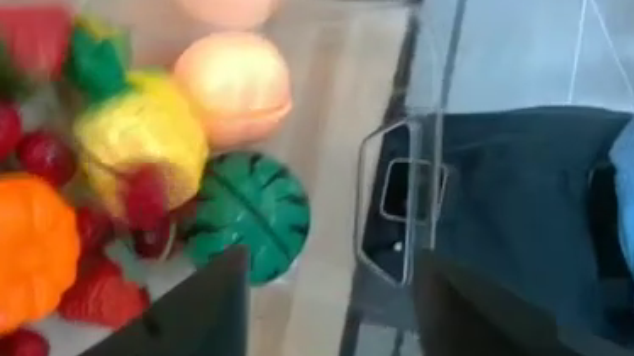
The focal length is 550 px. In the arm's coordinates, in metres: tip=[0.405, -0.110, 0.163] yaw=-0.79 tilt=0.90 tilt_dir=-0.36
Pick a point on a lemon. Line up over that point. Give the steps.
Lemon: at (139, 134)
Spot straight below the gripper: (56, 230)
Offset right in the picture ≈ 0.027 m
Offset up in the picture ≈ 0.033 m
Picture right, in the arm's axes = (cos(yaw), sin(yaw)) = (cos(-0.79), sin(-0.79)) = (0.704, -0.710)
Picture up, in the arm's axes = (-sin(yaw), cos(yaw)) = (0.710, 0.704)
Move = offset right * picture right + offset up * picture up = 0.027 * (0.704, -0.710) + 0.033 * (0.710, 0.704) = (0.042, 0.004) m
New position = tip + move = (0.405, -0.110) + (0.042, 0.004) = (0.447, -0.106) m
Length of the move = sqrt(0.042^2 + 0.004^2) = 0.042 m
Lined up before moving (within 0.02 m)? 0.042 >= 0.02, so no
